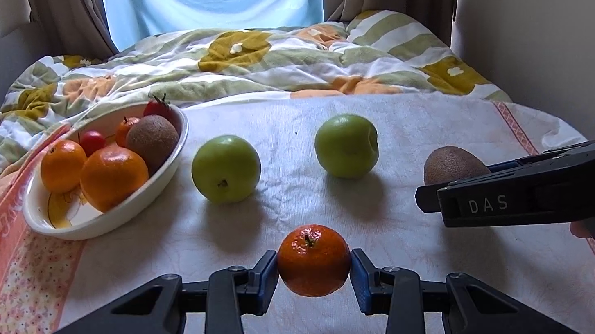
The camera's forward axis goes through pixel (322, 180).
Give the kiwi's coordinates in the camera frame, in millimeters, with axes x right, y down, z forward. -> (96, -15, 199)
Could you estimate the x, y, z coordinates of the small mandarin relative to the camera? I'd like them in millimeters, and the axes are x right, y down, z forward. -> (0, 31, 130)
